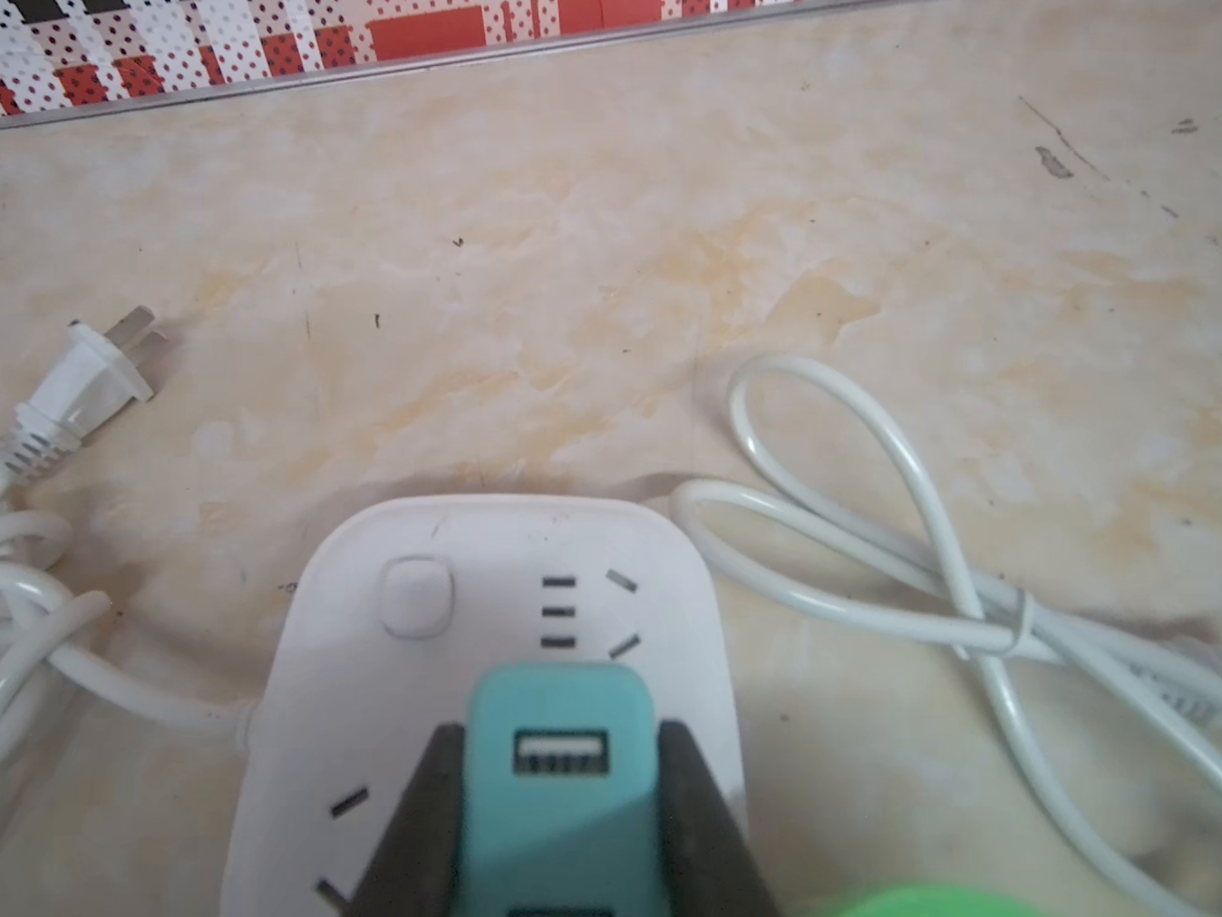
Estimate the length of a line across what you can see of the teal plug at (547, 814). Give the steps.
Physical size ≈ 2.4 cm
Edges: (463, 814), (657, 814)
Apparent size = 657 - 463 = 194 px
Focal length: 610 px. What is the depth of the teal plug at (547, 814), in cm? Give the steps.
Depth = focal length × physical size / apparent size = 610 × 2.4 / 194 = 7.5 cm
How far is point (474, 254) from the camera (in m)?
0.244
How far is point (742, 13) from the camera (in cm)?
39.7
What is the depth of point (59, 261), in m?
0.247
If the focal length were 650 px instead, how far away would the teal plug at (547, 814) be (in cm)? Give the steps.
Depth = focal length × physical size / apparent size = 650 × 2.4 / 194 = 8.0 cm
